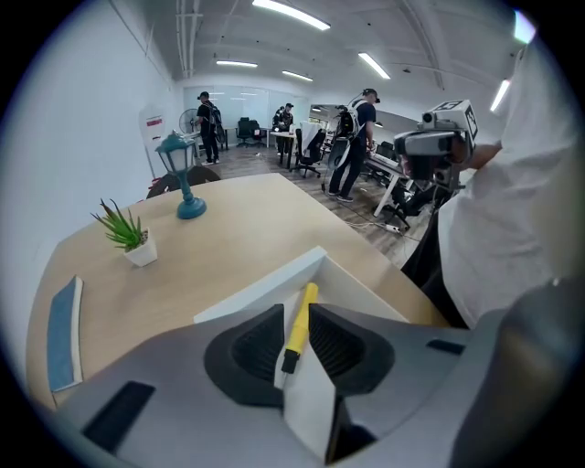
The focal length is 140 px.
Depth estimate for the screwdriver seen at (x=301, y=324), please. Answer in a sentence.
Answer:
The distance between the lens and the screwdriver seen at (x=301, y=324) is 0.143 m.
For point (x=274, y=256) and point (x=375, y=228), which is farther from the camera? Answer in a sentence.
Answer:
Between point (x=274, y=256) and point (x=375, y=228), the more distant from the lens is point (x=375, y=228).
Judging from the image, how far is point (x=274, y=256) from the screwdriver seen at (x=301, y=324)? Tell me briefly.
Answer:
Straight-line distance, point (x=274, y=256) to the screwdriver seen at (x=301, y=324): 0.127 m.
